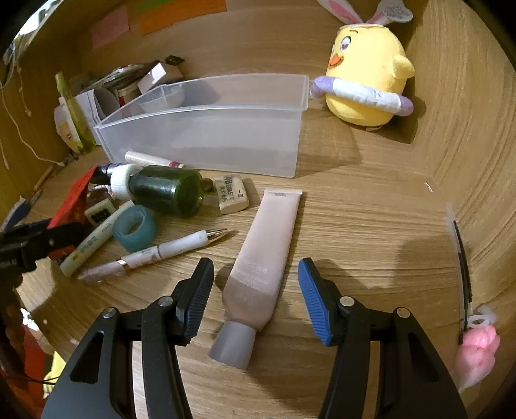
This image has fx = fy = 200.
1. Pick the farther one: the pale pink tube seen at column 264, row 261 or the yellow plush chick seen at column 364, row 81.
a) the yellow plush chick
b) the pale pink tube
a
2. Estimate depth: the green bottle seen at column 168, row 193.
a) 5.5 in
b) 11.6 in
a
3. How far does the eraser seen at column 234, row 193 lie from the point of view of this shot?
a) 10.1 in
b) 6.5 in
b
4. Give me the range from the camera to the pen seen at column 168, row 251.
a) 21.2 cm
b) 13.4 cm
b
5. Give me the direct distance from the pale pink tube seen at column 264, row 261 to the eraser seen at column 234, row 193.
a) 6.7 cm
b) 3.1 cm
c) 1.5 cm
a
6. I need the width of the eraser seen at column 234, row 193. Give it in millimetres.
24 mm
